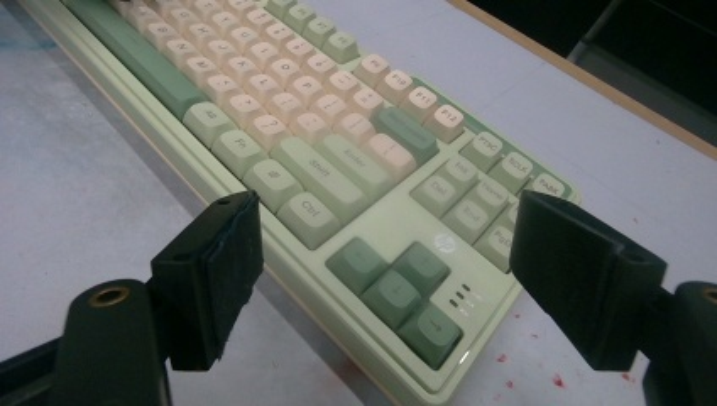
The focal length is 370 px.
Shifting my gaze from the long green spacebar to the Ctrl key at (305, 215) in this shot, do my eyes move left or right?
Right.
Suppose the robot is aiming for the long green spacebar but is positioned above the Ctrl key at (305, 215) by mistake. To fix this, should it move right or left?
Left.
